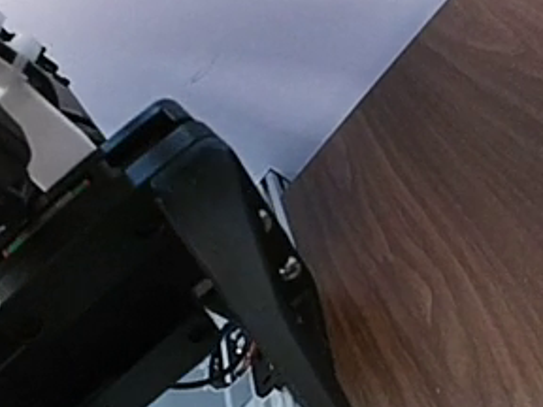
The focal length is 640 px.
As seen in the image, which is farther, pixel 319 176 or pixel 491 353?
pixel 319 176

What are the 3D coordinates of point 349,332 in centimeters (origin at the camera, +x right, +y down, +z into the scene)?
(5.9, 9.8, 47.7)

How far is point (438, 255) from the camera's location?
17.22 inches

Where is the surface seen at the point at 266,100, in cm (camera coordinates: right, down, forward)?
(-0.6, -11.4, 70.4)

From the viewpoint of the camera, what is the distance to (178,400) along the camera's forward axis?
2.150 ft

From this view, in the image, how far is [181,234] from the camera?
140 mm

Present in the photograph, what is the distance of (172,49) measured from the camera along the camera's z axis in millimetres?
668

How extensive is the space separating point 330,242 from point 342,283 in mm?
58

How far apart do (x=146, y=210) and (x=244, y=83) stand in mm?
555

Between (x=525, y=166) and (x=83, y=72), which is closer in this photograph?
(x=525, y=166)

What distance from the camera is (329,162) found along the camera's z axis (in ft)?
2.147

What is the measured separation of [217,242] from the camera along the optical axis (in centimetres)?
13.7

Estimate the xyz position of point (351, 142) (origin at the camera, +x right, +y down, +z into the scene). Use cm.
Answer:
(7.9, -6.1, 63.4)

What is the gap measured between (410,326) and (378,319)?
38 millimetres

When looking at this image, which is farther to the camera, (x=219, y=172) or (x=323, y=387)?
(x=219, y=172)

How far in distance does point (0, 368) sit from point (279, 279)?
0.081m

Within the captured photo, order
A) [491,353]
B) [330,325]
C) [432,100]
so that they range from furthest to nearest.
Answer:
[432,100] > [330,325] > [491,353]

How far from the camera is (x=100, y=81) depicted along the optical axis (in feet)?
2.227

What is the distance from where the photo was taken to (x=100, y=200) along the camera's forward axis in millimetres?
152

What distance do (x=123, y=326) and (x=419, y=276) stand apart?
307 mm

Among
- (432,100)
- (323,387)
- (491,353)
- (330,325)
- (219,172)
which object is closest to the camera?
(323,387)

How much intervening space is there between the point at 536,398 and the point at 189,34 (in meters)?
0.505

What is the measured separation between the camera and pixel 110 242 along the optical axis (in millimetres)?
152
